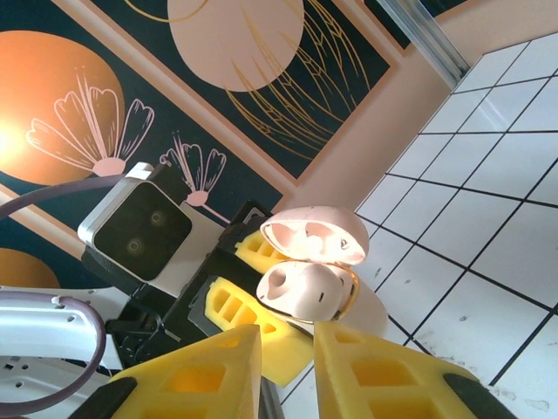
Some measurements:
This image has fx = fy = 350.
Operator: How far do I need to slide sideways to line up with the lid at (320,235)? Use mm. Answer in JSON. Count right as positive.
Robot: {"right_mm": 14}
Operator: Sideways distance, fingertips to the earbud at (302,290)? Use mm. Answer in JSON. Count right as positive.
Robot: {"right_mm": 6}
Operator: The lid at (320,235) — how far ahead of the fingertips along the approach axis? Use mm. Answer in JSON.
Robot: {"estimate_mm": 46}
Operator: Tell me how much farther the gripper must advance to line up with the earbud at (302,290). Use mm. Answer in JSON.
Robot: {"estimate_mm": 23}
